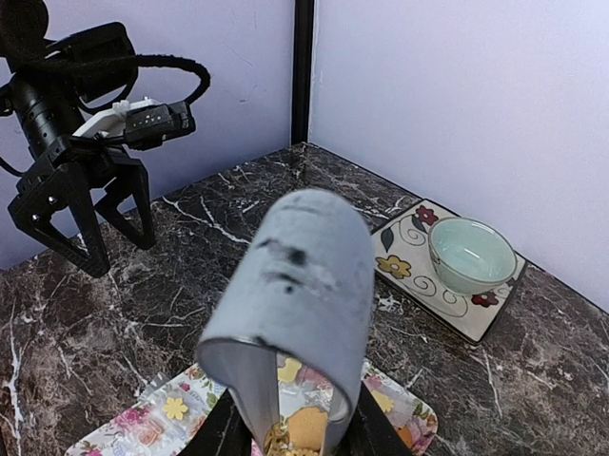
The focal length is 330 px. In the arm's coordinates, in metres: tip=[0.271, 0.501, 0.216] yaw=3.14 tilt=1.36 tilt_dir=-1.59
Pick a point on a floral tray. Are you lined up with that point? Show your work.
Floral tray: at (162, 423)
Spot straight below the gripper: (296, 394)
Gap right in the picture ≈ -0.111 m
Gap up in the picture ≈ 0.043 m (measured parallel to the ground, though from here the point appears below the landing spot)
Picture right, in the arm's axes = (cos(yaw), sin(yaw)) = (cos(3.14), sin(3.14)) = (-1.000, 0.002)
Picture up, in the arm's axes = (-sin(yaw), cos(yaw)) = (-0.002, -1.000)
Move = gap right × picture right + gap up × picture up = -0.111 × (-1.000, 0.002) + 0.043 × (-0.002, -1.000) = (0.111, -0.043) m
Goal = tip + move = (0.271, 0.501) + (0.111, -0.043) = (0.382, 0.458) m
Length of the move = √(0.111² + (-0.043)²) = 0.119 m
Lined up (within 0.02 m)? 0.119 ≥ 0.02, so no
